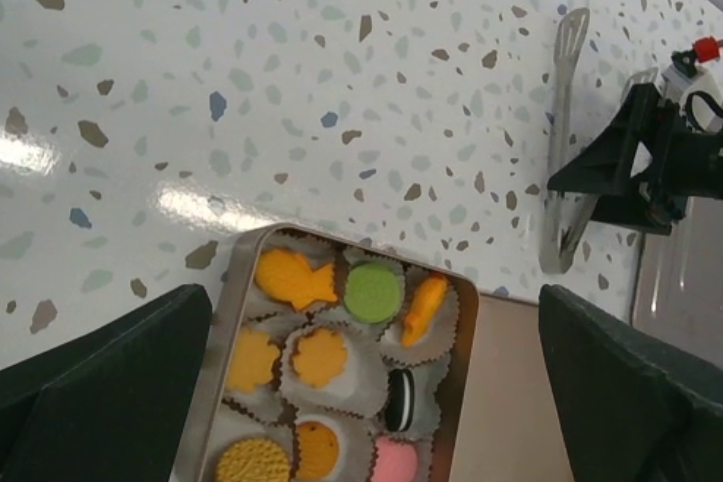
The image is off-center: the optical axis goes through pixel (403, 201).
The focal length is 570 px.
1. Measured from the gripper fingertips, where does the pink cookie sit? Use centimetres and the camera axes x right, y down, z forward, and give x, y, z.
(0.5, 17.5, 28.3)
